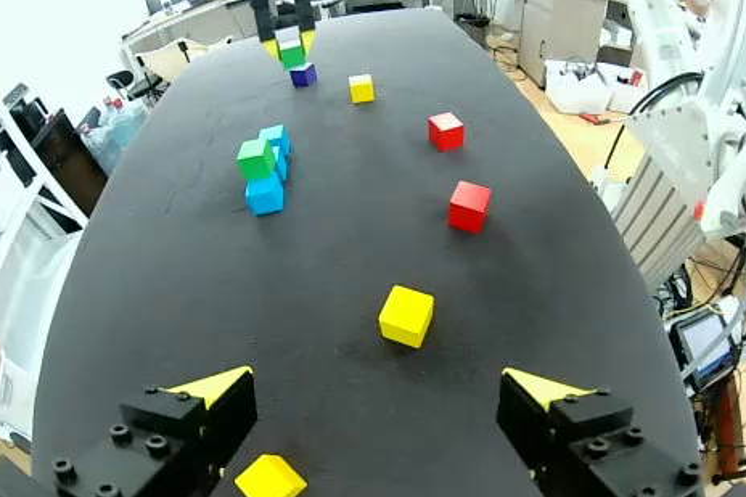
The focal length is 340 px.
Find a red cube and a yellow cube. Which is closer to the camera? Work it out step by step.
Red cube: at (468, 203), depth ~ 28.0 cm
Yellow cube: at (404, 319), depth ~ 22.7 cm
Compare the depths: 22.7 < 28.0
Answer: yellow cube
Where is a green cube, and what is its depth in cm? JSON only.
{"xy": [254, 158], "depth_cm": 30.5}
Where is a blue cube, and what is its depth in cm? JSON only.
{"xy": [266, 193], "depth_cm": 31.8}
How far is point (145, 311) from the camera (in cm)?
28.4
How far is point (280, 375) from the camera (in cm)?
24.1
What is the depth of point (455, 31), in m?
0.60
